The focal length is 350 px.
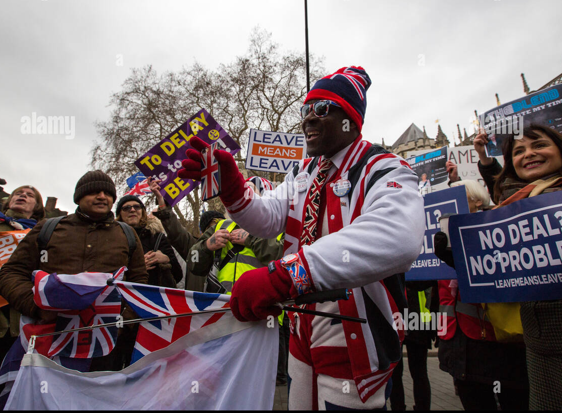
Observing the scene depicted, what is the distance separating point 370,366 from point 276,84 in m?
20.7

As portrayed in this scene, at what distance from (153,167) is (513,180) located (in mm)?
3863

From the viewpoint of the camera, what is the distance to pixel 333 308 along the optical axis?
152cm

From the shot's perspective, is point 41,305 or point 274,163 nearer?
point 41,305

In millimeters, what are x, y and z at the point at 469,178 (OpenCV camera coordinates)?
(2405, -353, 4607)

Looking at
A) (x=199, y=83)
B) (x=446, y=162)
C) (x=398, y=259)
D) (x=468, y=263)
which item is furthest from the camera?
(x=199, y=83)

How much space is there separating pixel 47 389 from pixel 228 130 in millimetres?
20274

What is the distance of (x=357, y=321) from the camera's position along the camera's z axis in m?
1.32

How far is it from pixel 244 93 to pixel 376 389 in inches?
820

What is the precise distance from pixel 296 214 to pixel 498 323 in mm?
1464

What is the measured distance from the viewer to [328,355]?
1456mm

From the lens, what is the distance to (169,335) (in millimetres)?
1627

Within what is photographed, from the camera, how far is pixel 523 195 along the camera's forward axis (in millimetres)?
2000

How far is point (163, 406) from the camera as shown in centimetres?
146

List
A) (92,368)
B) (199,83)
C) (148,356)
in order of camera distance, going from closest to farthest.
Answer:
(148,356), (92,368), (199,83)

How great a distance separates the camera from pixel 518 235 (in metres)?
1.82

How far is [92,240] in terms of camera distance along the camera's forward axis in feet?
8.98

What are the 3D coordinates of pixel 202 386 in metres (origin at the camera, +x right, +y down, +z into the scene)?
(-0.33, 0.75, 1.45)

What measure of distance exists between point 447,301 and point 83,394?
8.05 ft

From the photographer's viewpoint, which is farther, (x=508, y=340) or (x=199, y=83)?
(x=199, y=83)

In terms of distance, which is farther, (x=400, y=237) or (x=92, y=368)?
(x=92, y=368)

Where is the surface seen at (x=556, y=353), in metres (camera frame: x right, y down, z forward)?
(1.29, 0.69, 1.68)

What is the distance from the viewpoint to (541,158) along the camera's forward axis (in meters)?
2.10
